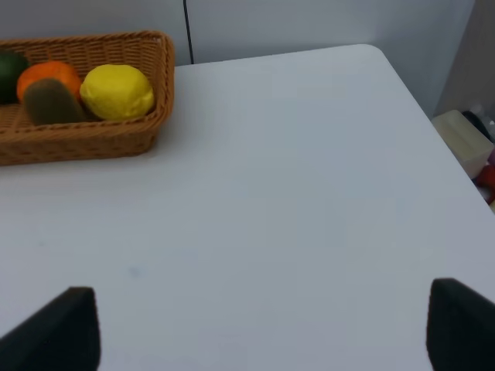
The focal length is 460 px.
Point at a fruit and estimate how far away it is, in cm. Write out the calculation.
Position in the image: (14, 63)
Edge pixels: (14, 52), (14, 102)
Size in the image = 102 - 52 = 50 px
Physical size ≈ 6.3 cm
Distance from the camera = focal length · physical size / size in the image = 460 · 6.3 / 50 = 58.0 cm
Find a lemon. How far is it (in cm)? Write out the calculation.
Position in the image: (116, 90)
Edge pixels: (80, 92), (152, 92)
Size in the image = 152 - 80 = 72 px
Physical size ≈ 7.8 cm
Distance from the camera = focal length · physical size / size in the image = 460 · 7.8 / 72 = 49.8 cm
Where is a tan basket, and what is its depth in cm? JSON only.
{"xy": [26, 143], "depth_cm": 48.6}
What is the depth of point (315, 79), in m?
0.645
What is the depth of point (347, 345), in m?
0.384
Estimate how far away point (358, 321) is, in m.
0.398
